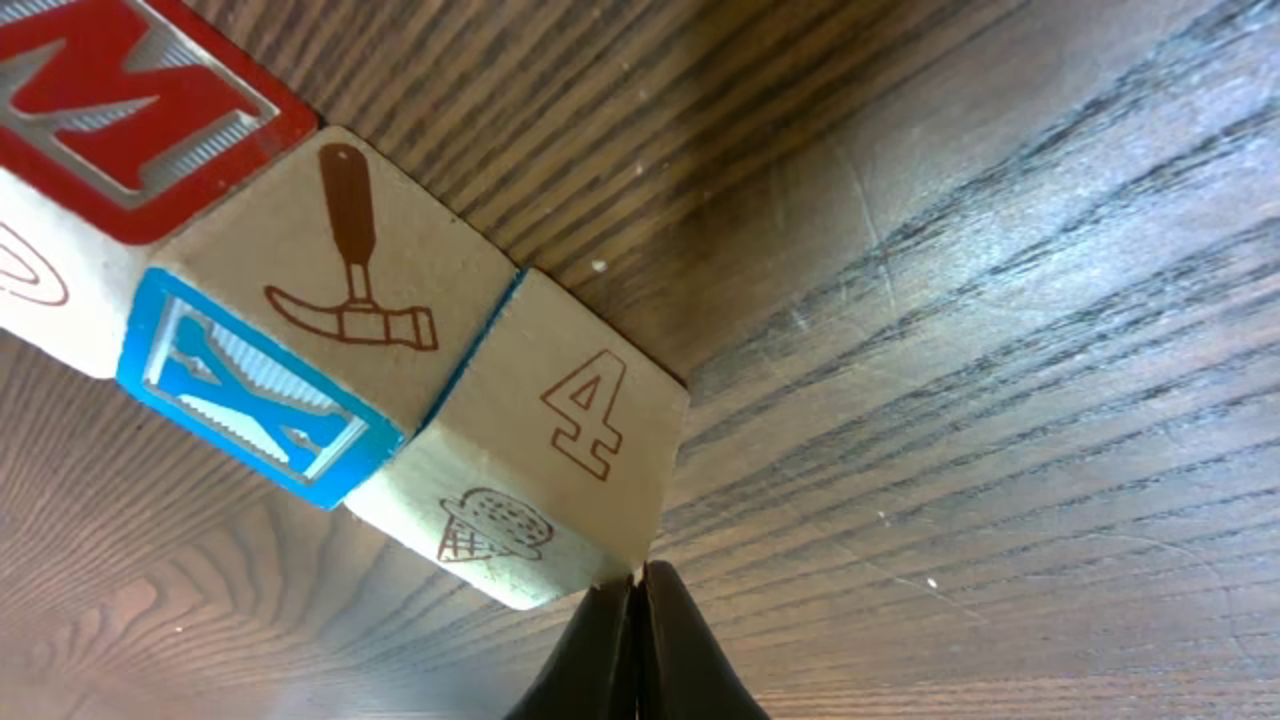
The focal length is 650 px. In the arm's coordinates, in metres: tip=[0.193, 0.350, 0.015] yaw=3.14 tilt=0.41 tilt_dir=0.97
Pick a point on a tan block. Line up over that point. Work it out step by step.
Tan block: pixel (517, 493)
Spot straight below the gripper: (668, 463)
Gap right in the image ≈ -0.014 m
Gap up in the image ≈ 0.025 m, ignoring height (the point only appears below the landing spot because of the viewpoint)
Image right, in the arm's axes = (cos(yaw), sin(yaw)) = (cos(3.14), sin(3.14)) = (-1.000, 0.002)
Image up, in the arm's axes = (-sin(yaw), cos(yaw)) = (-0.002, -1.000)
Move = gap right * image right + gap up * image up = -0.014 * (-1.000, 0.002) + 0.025 * (-0.002, -1.000) = (0.014, -0.025) m
Goal = tip + move = (0.193, 0.350) + (0.014, -0.025) = (0.207, 0.325) m
Length of the move = sqrt(0.014^2 + (-0.025)^2) = 0.029 m
Already lined up (within 0.02 m)? 0.029 >= 0.02, so no
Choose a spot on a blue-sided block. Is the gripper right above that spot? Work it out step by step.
Blue-sided block: pixel (207, 369)
Spot straight below the gripper: (668, 463)
Gap right in the image ≈ -0.048 m
Gap up in the image ≈ 0.040 m
Image right, in the arm's axes = (cos(yaw), sin(yaw)) = (cos(3.14), sin(3.14)) = (-1.000, 0.002)
Image up, in the arm's axes = (-sin(yaw), cos(yaw)) = (-0.002, -1.000)
Move = gap right * image right + gap up * image up = -0.048 * (-1.000, 0.002) + 0.040 * (-0.002, -1.000) = (0.048, -0.040) m
Goal = tip + move = (0.193, 0.350) + (0.048, -0.040) = (0.241, 0.310) m
Length of the move = sqrt(0.048^2 + (-0.040)^2) = 0.062 m
Lined up (within 0.02 m)? 0.062 >= 0.02, so no
